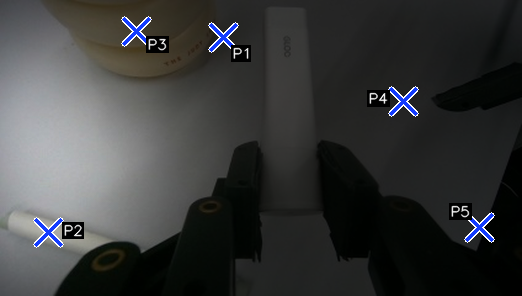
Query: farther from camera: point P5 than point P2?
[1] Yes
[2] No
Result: [1]
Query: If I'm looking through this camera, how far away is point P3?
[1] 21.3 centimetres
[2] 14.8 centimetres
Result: [2]
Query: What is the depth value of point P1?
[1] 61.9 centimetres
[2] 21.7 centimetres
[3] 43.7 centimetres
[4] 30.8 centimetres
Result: [2]
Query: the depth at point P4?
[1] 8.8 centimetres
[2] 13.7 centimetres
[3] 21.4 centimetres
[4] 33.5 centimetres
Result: [3]
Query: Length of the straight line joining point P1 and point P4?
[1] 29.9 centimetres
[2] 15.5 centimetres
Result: [2]
